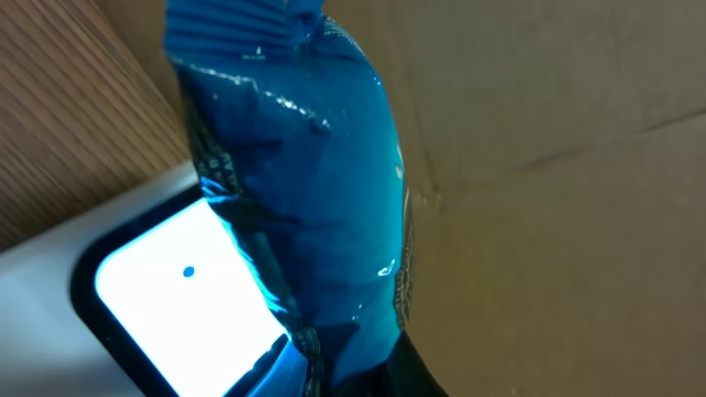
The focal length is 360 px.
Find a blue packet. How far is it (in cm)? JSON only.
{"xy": [314, 188], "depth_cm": 5.7}
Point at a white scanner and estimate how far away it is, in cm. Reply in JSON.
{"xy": [166, 292], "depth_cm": 11.4}
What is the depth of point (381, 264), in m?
0.066
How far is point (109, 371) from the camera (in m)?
0.100
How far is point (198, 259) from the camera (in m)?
0.123
